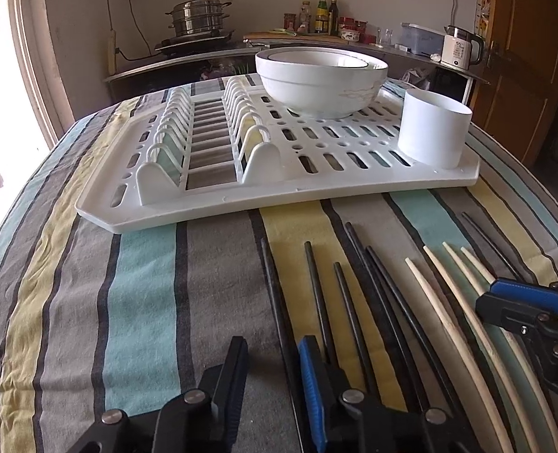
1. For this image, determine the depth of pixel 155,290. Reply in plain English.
The camera sees pixel 155,290 at a depth of 141mm.
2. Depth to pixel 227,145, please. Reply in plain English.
Pixel 227,145 lies at roughly 248mm from the camera.
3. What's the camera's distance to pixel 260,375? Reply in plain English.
The distance between the lens and pixel 260,375 is 108mm.
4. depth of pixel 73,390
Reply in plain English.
The z-distance from the camera to pixel 73,390 is 94mm.
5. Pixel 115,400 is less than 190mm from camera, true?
Yes.
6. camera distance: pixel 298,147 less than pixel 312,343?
No.
